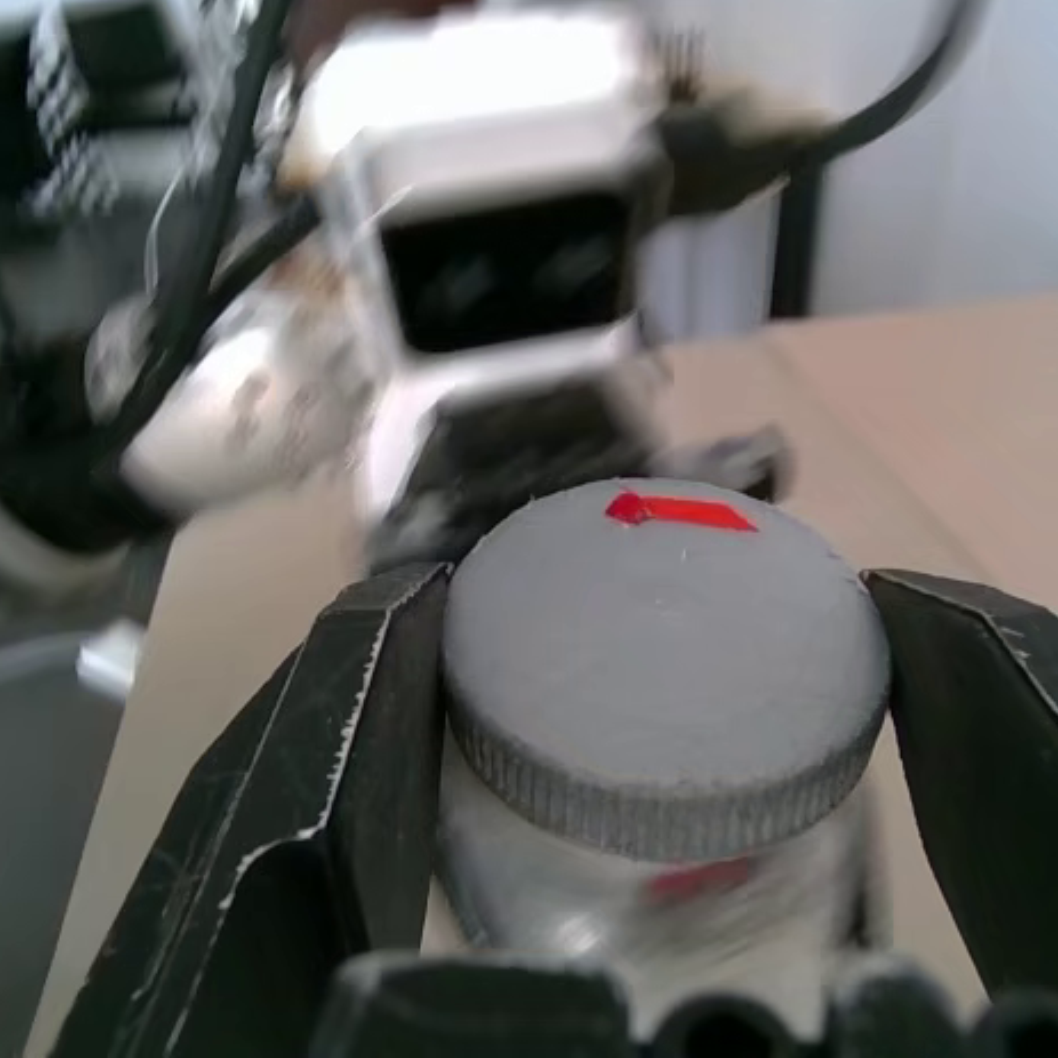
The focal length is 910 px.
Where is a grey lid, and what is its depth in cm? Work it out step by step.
Pixel: (670, 686)
Edge pixels: (446, 670), (887, 670)
Apparent size = 887 - 446 = 441 px
Real size ≈ 4.4 cm
Distance = focal length * real size / apparent size = 910 * 4.4 / 441 = 9.1 cm
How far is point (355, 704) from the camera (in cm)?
6.8
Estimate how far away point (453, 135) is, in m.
0.124
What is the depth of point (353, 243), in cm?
13.2
